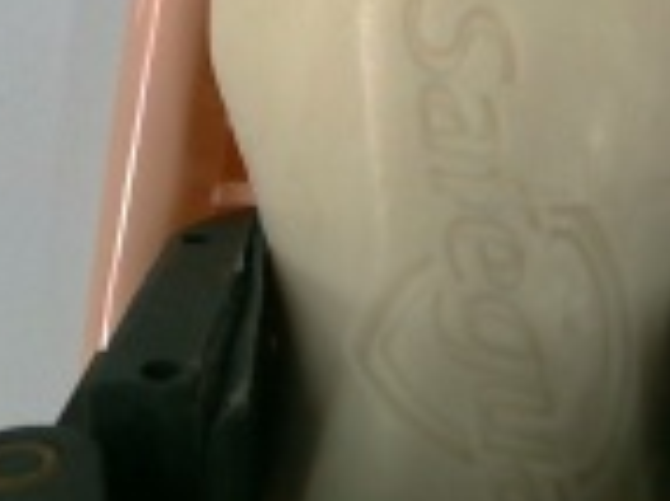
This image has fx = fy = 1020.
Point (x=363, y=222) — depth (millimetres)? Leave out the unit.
82

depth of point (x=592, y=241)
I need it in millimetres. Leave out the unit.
81

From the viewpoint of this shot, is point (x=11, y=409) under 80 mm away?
no

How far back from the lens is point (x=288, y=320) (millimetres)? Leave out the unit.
89

